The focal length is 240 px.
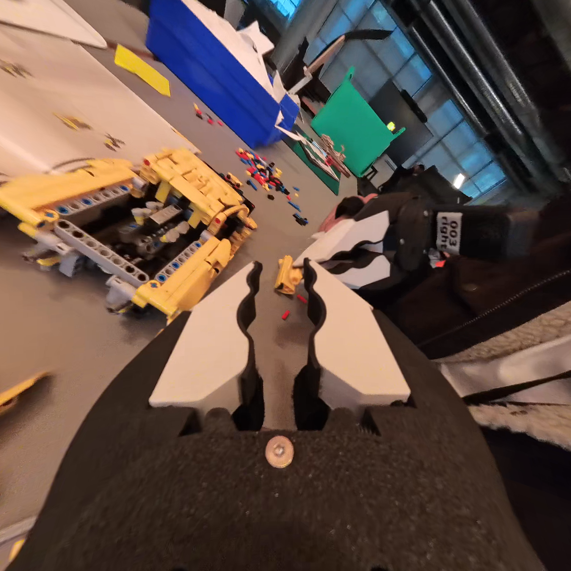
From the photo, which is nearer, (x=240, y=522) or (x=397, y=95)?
(x=240, y=522)

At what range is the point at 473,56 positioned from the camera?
12.833ft

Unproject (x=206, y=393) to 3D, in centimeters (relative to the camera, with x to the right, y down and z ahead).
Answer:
(-2.1, 2.9, 6.4)

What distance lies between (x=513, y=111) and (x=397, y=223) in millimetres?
6006

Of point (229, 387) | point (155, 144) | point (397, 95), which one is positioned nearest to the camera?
point (229, 387)

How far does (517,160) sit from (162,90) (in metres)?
6.92

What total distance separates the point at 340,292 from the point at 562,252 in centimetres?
27.0

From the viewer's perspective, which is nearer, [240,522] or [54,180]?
[240,522]

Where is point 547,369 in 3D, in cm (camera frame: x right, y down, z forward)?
(22.7, 7.3, 20.8)

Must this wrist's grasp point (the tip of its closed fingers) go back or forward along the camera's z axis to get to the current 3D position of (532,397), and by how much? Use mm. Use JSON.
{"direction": "forward", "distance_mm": 54}

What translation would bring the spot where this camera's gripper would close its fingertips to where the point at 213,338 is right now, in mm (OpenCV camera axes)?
(-25, 32, -72)

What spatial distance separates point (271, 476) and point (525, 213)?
231 millimetres

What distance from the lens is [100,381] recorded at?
14.1 cm

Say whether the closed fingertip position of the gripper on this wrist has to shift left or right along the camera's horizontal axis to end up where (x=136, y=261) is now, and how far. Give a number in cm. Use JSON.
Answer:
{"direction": "left", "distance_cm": 10.3}

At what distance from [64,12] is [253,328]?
0.51m

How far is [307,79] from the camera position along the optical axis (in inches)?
52.09

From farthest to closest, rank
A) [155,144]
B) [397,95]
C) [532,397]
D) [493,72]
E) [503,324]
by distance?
[397,95]
[493,72]
[155,144]
[503,324]
[532,397]

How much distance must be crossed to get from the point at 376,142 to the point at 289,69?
7.557ft

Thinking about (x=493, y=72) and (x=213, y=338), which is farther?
(x=493, y=72)

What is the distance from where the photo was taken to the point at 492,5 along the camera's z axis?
10.586ft

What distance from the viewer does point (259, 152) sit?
540mm

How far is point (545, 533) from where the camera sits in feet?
0.51

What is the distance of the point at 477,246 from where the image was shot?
204 mm

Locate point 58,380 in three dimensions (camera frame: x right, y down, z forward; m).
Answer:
(-0.123, 0.052, 0.130)

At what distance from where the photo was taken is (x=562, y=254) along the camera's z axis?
0.23 meters

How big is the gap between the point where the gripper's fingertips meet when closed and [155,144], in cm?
27.7

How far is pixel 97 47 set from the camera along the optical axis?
34.5 cm
